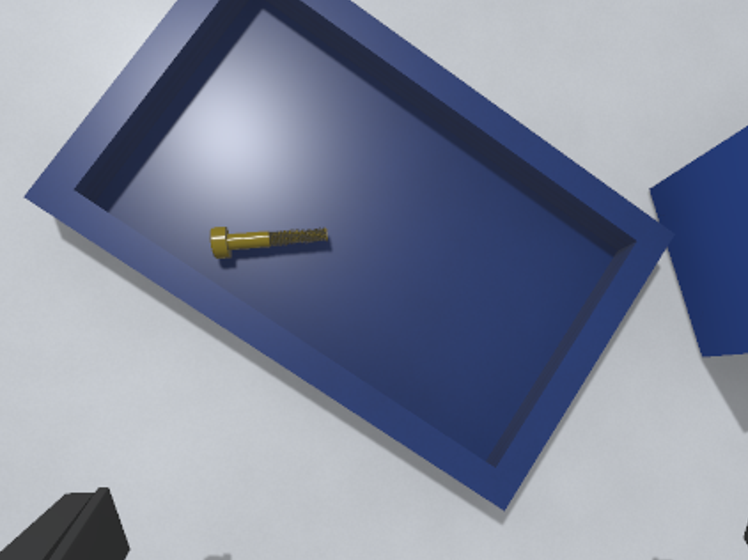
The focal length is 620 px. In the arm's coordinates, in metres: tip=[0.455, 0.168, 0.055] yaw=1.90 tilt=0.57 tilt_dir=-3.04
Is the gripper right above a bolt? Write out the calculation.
Bolt: at (259, 240)
Where the gripper would land: (401, 466)
Offset right in the image: about -0.034 m
Offset up in the image: about 0.057 m
Image right, in the arm's axes = (cos(yaw), sin(yaw)) = (cos(1.90), sin(1.90)) = (-0.323, 0.946)
Image up, in the arm's axes = (-sin(yaw), cos(yaw)) = (-0.946, -0.323)
Move = offset right * image right + offset up * image up = -0.034 * (-0.323, 0.946) + 0.057 * (-0.946, -0.323) = (-0.043, -0.051) m
Goal = tip + move = (0.455, 0.168) + (-0.043, -0.051) = (0.412, 0.117) m
Distance to move = sqrt((-0.043)^2 + (-0.051)^2) = 0.067 m
Lined up (within 0.02 m)? 0.067 >= 0.02, so no
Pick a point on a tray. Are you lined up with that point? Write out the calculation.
Tray: at (401, 192)
Where the gripper would land: (401, 466)
Offset right in the image: about 0.001 m
Offset up in the image: about 0.071 m
Image right, in the arm's axes = (cos(yaw), sin(yaw)) = (cos(1.90), sin(1.90)) = (-0.323, 0.946)
Image up, in the arm's axes = (-sin(yaw), cos(yaw)) = (-0.946, -0.323)
Move = offset right * image right + offset up * image up = 0.001 * (-0.323, 0.946) + 0.071 * (-0.946, -0.323) = (-0.067, -0.022) m
Goal = tip + move = (0.455, 0.168) + (-0.067, -0.022) = (0.388, 0.146) m
Distance to move = sqrt((-0.067)^2 + (-0.022)^2) = 0.071 m
Lined up (within 0.02 m)? 0.071 >= 0.02, so no
